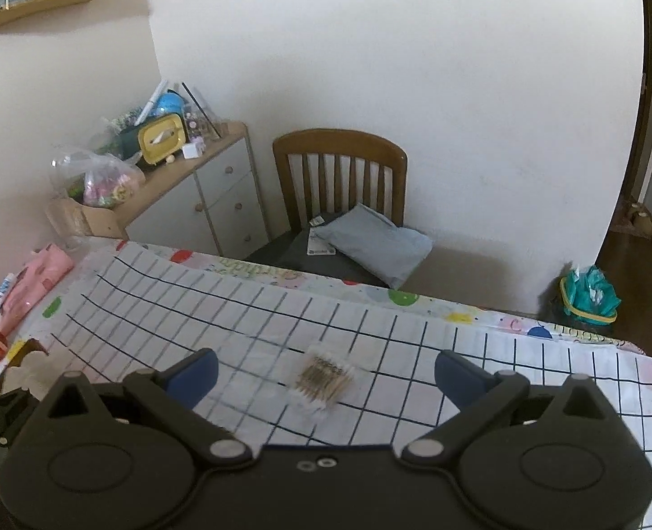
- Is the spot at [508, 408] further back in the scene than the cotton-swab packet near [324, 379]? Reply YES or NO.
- NO.
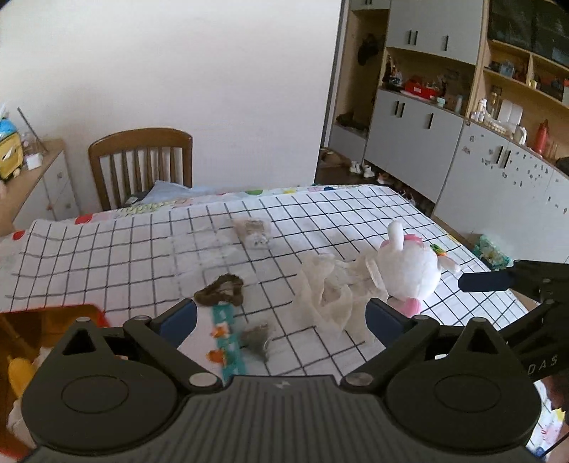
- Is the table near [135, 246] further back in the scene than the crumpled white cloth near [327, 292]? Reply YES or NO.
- YES.
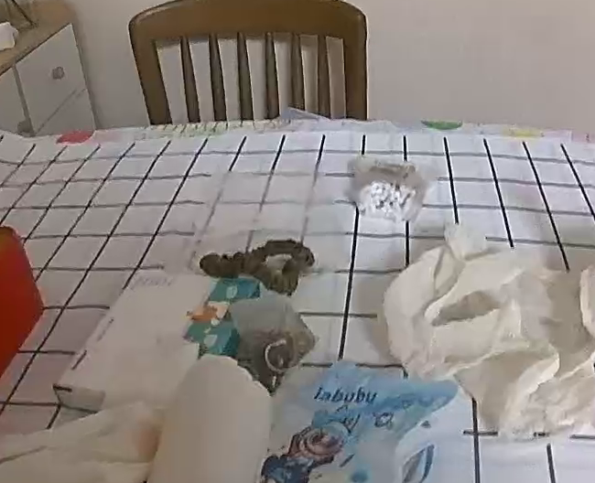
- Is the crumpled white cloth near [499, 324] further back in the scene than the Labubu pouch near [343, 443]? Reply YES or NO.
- YES.
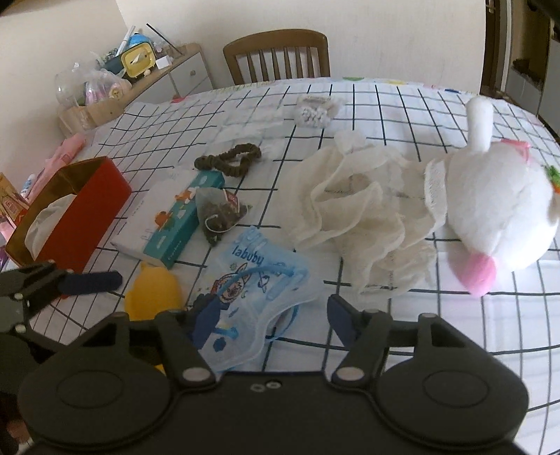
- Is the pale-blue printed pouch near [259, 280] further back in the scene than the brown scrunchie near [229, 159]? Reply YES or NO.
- NO.
